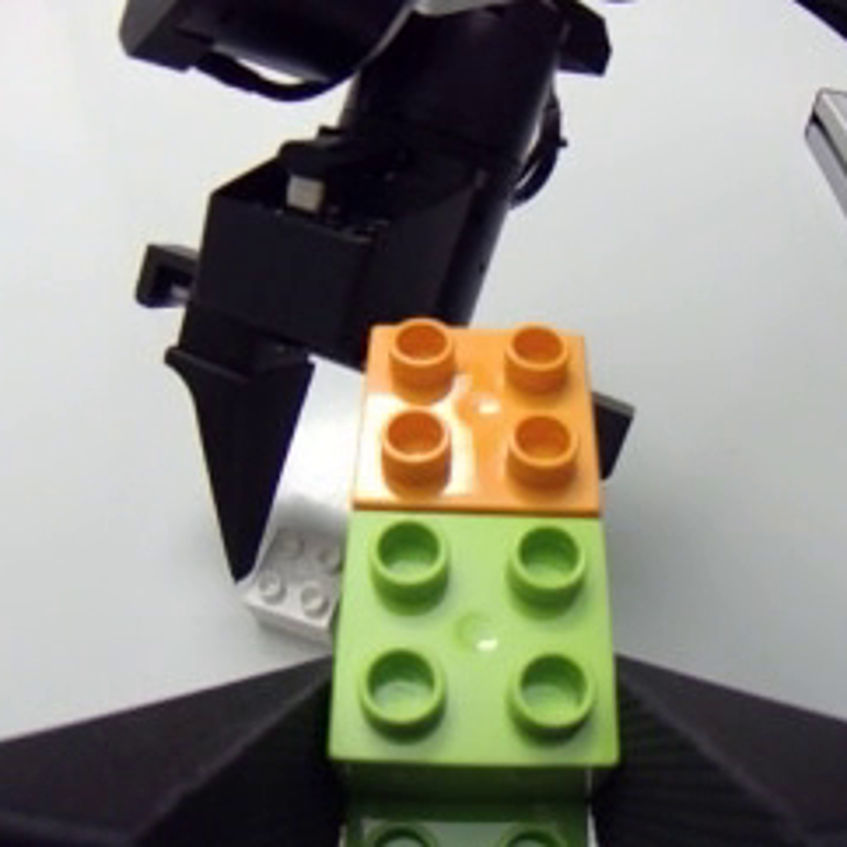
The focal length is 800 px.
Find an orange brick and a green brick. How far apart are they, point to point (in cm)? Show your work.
Orange brick: pixel (481, 393), depth ≈ 11.4 cm
Green brick: pixel (474, 691), depth ≈ 8.6 cm
Offset in the image plane ≈ 3.5 cm
Depth offset = 11.4 − 8.6 = 2.8 cm
Distance = √(offset in the image plane² + depth offset²) = √(3.5² + 2.8²) = 4.5 cm
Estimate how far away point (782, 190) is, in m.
0.409
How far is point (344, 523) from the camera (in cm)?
29.8
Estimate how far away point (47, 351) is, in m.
0.347
